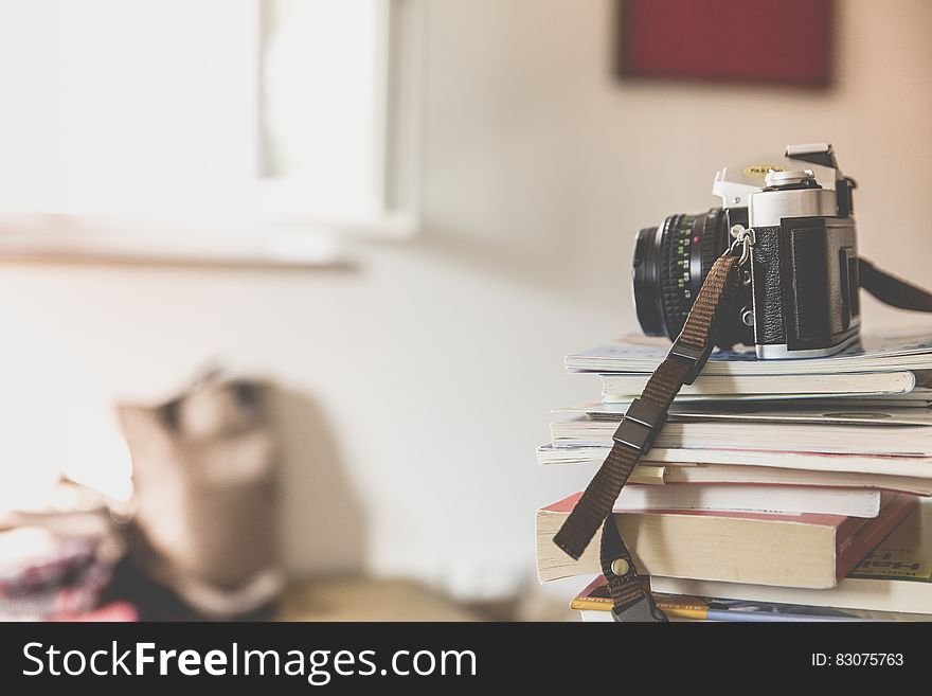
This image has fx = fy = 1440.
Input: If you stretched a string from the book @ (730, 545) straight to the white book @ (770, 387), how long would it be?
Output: 7.5 cm
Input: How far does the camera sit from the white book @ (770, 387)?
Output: 65.1 cm
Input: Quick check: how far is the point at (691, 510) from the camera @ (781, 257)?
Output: 12.8 cm
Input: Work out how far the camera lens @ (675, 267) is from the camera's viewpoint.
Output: 70.4 cm
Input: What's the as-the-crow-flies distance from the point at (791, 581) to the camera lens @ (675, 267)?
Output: 16.7 cm
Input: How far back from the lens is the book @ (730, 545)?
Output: 62.8 cm
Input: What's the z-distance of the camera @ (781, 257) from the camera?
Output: 67.8 cm
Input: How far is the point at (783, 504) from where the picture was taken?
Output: 64.0 cm
